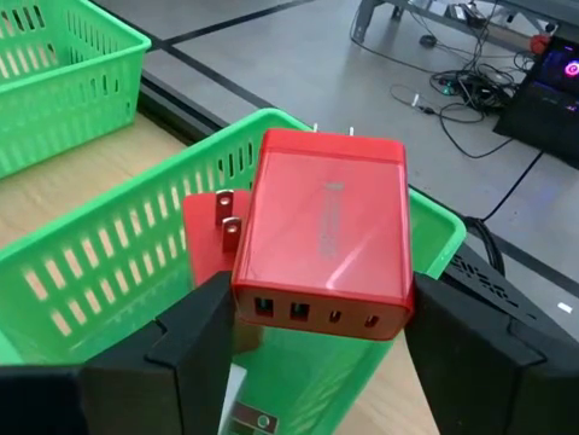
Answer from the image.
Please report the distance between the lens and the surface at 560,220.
1.58 m
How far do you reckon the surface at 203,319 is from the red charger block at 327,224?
0.05 m
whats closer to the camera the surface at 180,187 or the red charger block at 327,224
the red charger block at 327,224
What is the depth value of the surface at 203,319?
0.07 m
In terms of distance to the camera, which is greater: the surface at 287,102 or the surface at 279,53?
the surface at 279,53
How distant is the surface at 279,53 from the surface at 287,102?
0.49 m
